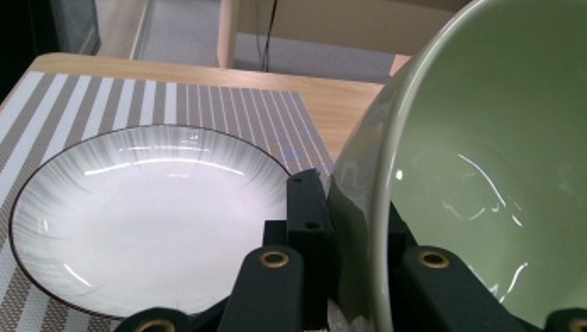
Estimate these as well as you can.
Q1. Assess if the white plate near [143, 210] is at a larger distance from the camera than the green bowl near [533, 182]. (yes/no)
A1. Yes

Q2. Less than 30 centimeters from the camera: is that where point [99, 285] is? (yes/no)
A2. Yes

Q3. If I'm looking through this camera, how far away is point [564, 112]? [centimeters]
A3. Its depth is about 12.0 centimeters.

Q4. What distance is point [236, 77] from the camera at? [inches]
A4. Roughly 19.0 inches.

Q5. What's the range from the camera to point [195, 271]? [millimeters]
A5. Looks like 234 millimeters.

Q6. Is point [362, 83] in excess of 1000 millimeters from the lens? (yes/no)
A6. No

